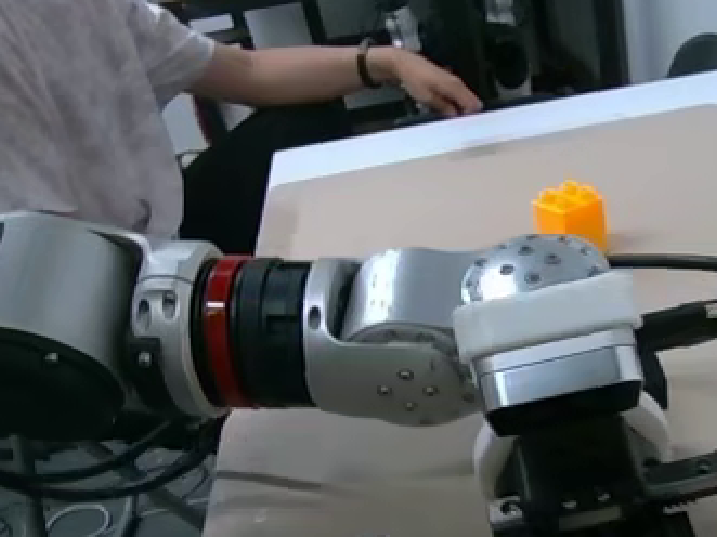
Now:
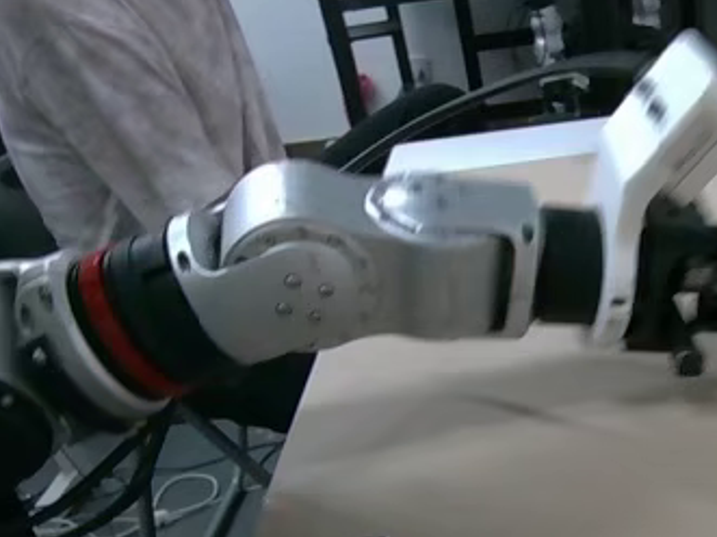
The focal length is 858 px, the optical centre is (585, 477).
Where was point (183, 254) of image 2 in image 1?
moved
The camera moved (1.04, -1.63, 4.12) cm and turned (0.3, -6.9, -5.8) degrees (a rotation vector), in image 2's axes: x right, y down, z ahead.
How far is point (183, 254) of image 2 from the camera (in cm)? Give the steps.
In image 1: it moved, so can't triangulate
Estimated depth ≈ 31.5 cm
